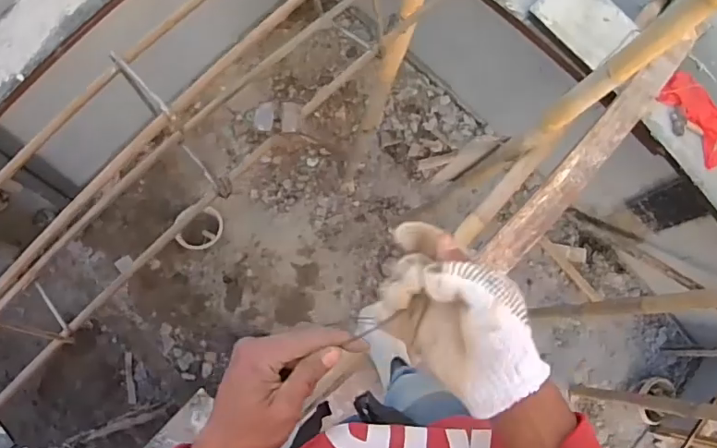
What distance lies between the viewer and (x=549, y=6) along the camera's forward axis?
1.767 metres

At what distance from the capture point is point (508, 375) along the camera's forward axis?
39.5 cm

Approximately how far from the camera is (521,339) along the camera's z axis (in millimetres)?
400

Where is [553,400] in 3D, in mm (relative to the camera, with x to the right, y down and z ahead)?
(159, 141, 422)

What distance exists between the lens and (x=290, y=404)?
40.9cm

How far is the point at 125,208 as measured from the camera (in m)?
3.329

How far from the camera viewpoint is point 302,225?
3.616m

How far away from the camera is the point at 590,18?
5.840 feet

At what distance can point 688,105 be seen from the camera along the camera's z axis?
1725 mm

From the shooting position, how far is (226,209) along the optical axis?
3589 millimetres
